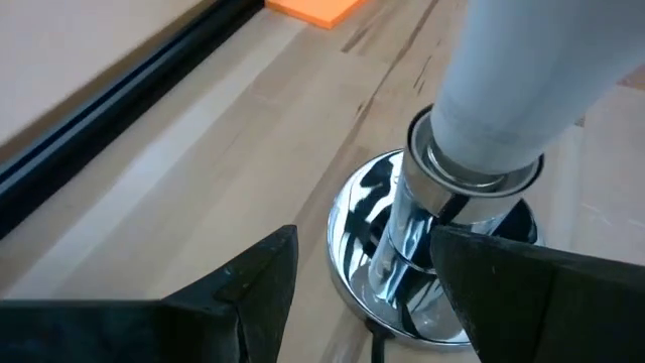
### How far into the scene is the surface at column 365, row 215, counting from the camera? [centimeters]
16.2

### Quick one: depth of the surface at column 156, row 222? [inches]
7.0

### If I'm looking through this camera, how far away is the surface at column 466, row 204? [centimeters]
9.7

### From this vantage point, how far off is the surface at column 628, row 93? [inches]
8.5

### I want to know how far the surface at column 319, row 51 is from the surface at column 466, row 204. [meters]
0.203

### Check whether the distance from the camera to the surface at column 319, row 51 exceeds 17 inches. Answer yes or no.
No

